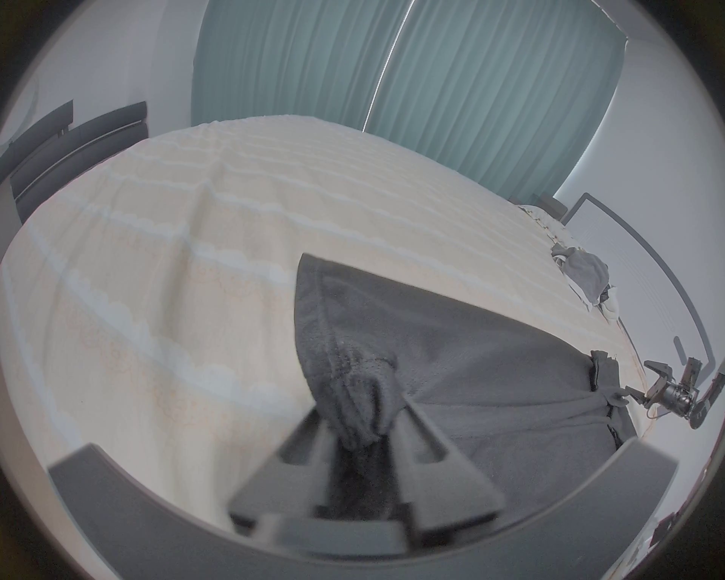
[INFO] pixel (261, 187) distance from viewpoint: 20cm.
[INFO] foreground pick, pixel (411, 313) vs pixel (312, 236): Pixel (411, 313).
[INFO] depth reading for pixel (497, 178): 126cm.
